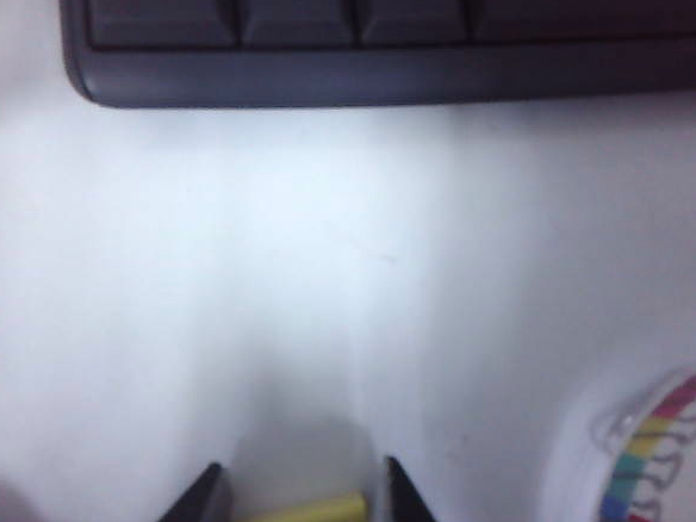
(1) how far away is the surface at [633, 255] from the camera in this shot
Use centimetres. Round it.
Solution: 13 cm
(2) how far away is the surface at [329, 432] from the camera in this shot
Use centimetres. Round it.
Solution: 11 cm
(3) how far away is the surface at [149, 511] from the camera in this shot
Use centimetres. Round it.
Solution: 11 cm
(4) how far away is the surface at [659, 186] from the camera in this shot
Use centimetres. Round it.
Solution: 13 cm
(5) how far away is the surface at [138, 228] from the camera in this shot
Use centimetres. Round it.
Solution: 12 cm
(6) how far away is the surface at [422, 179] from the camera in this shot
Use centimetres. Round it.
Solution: 13 cm
